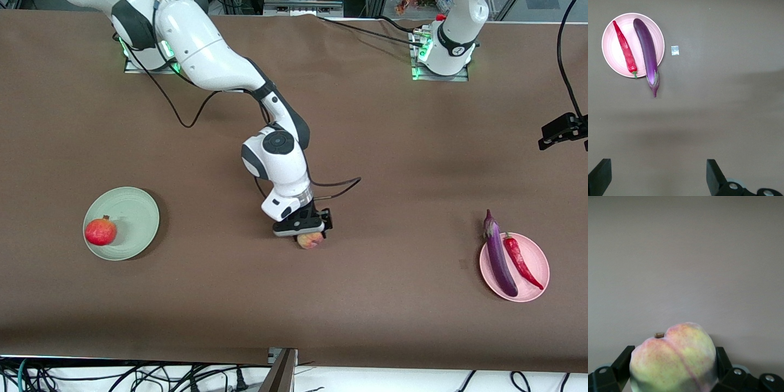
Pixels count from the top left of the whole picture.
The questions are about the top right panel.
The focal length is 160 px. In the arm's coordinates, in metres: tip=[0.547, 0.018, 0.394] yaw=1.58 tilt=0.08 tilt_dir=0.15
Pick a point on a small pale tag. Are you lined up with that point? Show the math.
Small pale tag: at (675, 50)
Where the gripper would land: (665, 100)
Gap right in the picture ≈ 0.038 m
Gap up in the picture ≈ 0.168 m
Picture right, in the arm's axes = (cos(yaw), sin(yaw)) = (cos(1.58), sin(1.58)) = (-0.009, 1.000)
Picture up, in the arm's axes = (-sin(yaw), cos(yaw)) = (-1.000, -0.009)
Move = gap right × picture right + gap up × picture up = 0.038 × (-0.009, 1.000) + 0.168 × (-1.000, -0.009) = (-0.168, 0.036) m
Target = tip + move = (0.547, 0.018) + (-0.168, 0.036) = (0.379, 0.054) m
Length of the move = √((-0.168)² + 0.036²) = 0.172 m
Lined up (within 0.02 m)? 0.172 ≥ 0.02, so no
